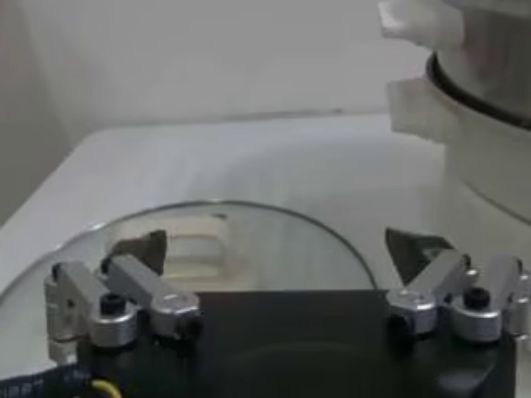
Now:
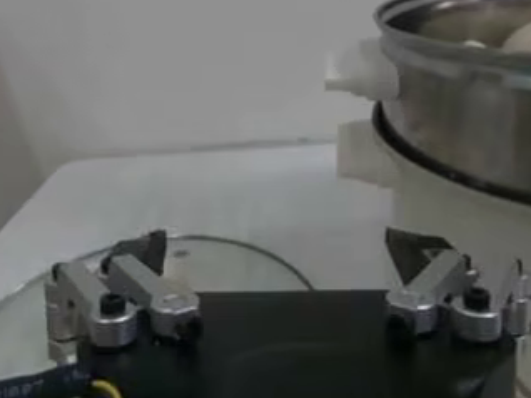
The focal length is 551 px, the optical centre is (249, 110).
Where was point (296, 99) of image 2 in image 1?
[329, 68]
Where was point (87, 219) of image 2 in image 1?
[118, 185]
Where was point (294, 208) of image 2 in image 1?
[330, 175]
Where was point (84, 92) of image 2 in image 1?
[112, 59]
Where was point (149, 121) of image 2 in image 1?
[178, 89]
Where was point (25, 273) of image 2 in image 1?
[61, 235]
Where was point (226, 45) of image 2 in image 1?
[258, 12]
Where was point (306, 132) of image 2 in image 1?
[338, 102]
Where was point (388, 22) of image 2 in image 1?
out of view
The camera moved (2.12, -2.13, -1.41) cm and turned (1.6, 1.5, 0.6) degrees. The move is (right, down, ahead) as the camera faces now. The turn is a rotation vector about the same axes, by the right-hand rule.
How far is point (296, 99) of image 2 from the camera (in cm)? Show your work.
Match in image 1: (329, 68)
Lens distortion: small
Corrected for the turn = (329, 68) rotated by (-1.6, -1.5, -0.6) degrees = (314, 83)
Disparity in x = 314 - 296 = 18 px
Pixels from centre = 314 - 249 = 65 px
Depth = (focal length · move right - pixels from centre · move ahead) / disparity = (551 · 2.12 - 65 · (-1.41)) / 18 = (1168.12 - (-91.65)) / 18 = 1259.77 / 18 = 70.0 cm
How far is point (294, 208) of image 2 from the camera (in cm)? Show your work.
Match in image 1: (330, 175)
Lens distortion: small
Corrected for the turn = (330, 175) rotated by (-1.6, -1.5, -0.6) degrees = (316, 190)
Disparity in x = 316 - 294 = 22 px
Pixels from centre = 316 - 249 = 67 px
Depth = (focal length · move right - pixels from centre · move ahead) / disparity = (551 · 2.12 - 67 · (-1.41)) / 22 = (1168.12 - (-94.47)) / 22 = 1262.59 / 22 = 57.4 cm
